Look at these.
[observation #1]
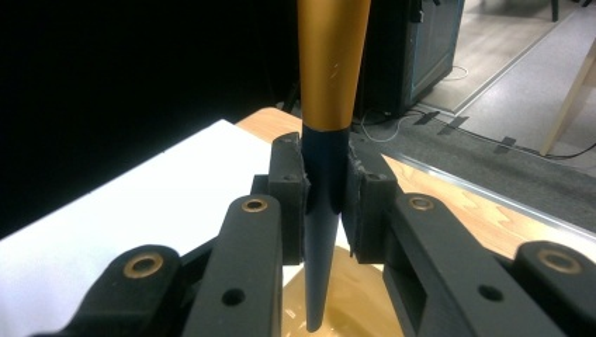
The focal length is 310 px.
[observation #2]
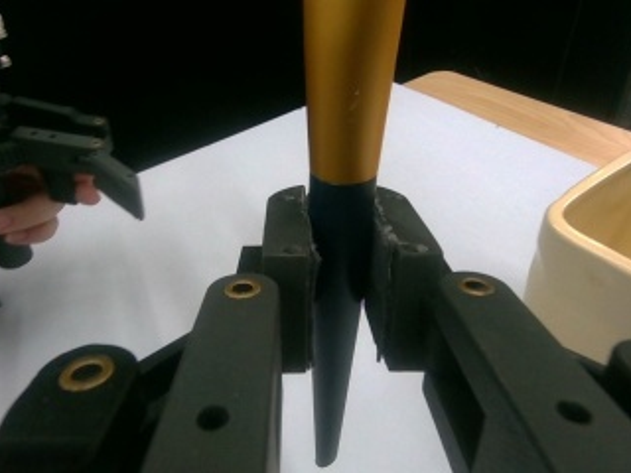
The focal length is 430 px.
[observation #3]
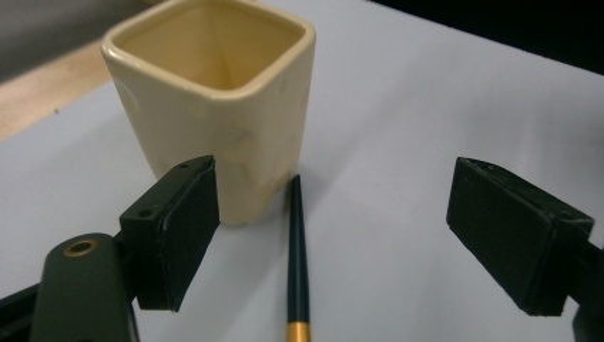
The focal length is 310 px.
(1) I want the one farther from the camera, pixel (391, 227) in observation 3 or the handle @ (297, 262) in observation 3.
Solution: pixel (391, 227) in observation 3
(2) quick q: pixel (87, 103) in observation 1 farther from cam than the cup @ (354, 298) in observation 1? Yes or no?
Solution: yes
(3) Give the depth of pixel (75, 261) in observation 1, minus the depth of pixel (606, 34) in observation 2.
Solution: -85.0 centimeters
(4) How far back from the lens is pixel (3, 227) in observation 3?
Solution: 19.5 centimeters
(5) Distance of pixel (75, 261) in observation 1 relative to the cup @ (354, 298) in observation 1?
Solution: 33.8 centimeters
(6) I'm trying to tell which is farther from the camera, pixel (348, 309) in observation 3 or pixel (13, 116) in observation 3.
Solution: pixel (13, 116) in observation 3
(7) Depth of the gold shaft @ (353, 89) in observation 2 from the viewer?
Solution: 7.4 centimeters
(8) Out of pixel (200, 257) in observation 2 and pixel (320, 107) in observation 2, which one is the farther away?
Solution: pixel (200, 257) in observation 2
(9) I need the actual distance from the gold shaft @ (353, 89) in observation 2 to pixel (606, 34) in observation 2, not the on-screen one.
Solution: 149.8 centimeters
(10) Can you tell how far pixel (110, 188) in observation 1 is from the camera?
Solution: 45.7 centimeters
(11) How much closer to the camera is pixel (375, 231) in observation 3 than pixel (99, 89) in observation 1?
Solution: 58.9 centimeters
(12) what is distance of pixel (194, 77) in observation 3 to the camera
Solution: 19.9 centimeters
